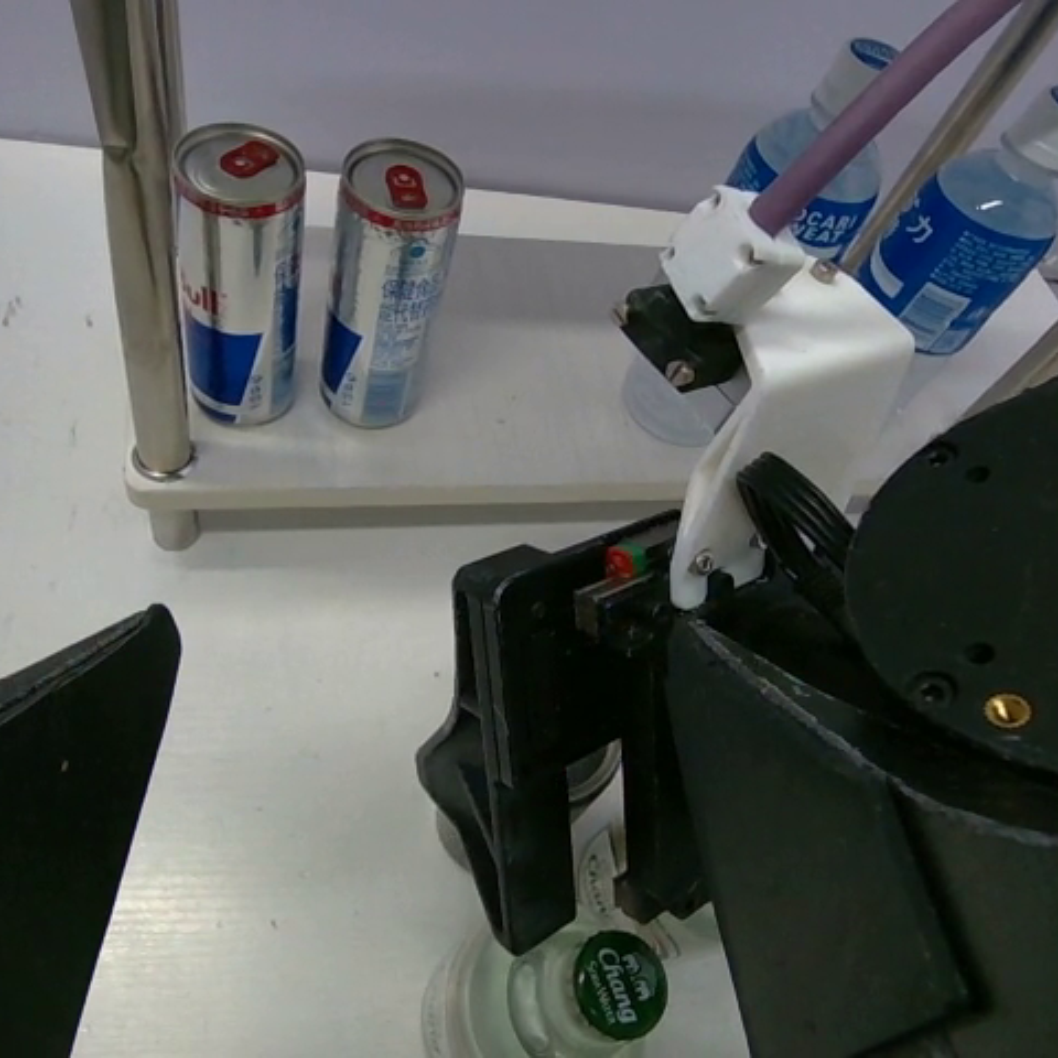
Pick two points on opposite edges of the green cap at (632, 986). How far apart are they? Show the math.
Actual size ≈ 2.6 cm
Edge pixels: (574, 986), (666, 986)
Apparent size = 666 − 574 = 92 px
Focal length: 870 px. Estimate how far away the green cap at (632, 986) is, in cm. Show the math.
Depth = focal length × actual size ÷ apparent size = 870 × 2.6 ÷ 92 = 24.6 cm
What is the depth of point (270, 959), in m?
0.36
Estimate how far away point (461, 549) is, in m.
0.49
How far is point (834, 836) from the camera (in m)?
0.08
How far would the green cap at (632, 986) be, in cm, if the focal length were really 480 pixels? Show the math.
Depth = focal length × actual size ÷ apparent size = 480 × 2.6 ÷ 92 = 13.6 cm
